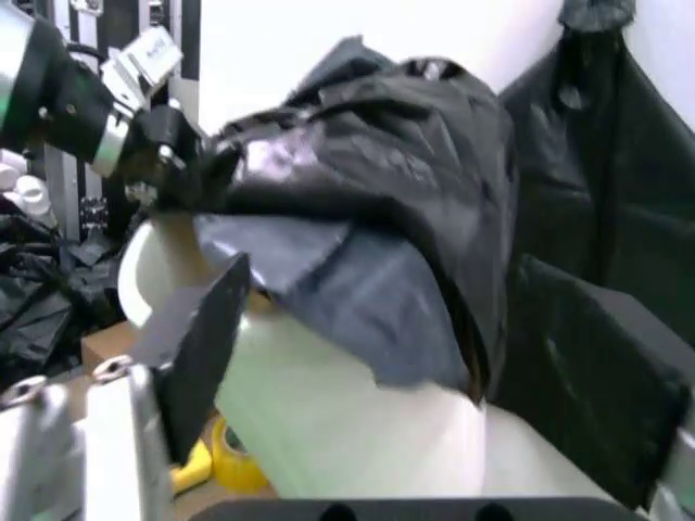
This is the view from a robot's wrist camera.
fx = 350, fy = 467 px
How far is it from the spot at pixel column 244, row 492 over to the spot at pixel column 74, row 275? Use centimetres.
57.0
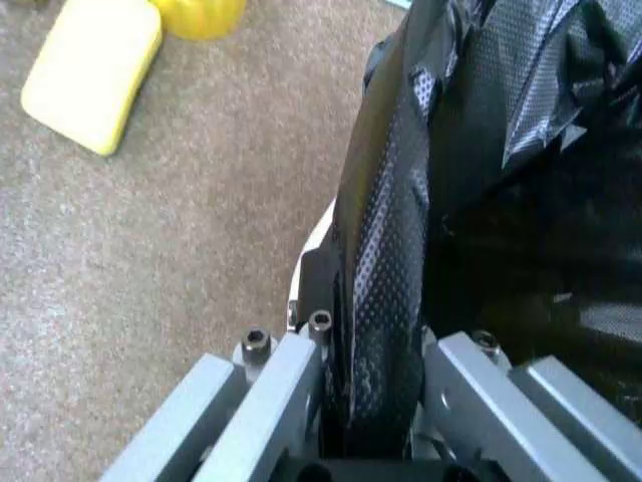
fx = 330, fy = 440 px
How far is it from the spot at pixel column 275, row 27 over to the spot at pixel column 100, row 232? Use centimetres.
23.0
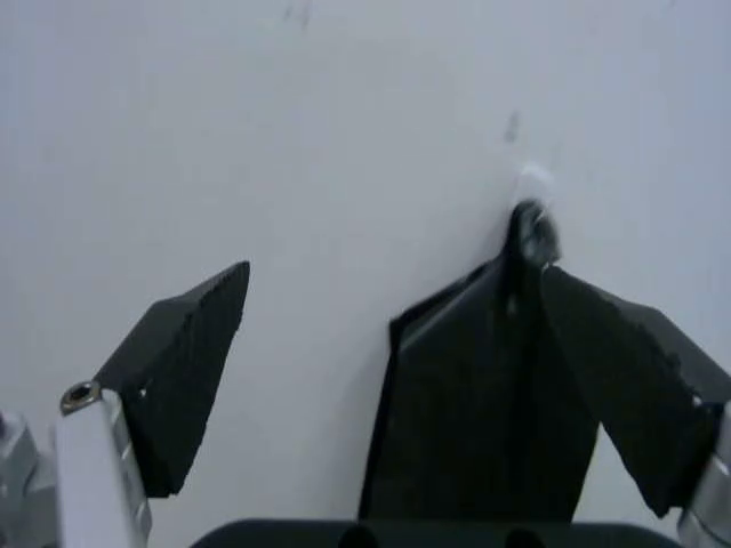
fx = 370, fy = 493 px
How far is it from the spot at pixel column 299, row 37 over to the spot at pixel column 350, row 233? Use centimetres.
17.1
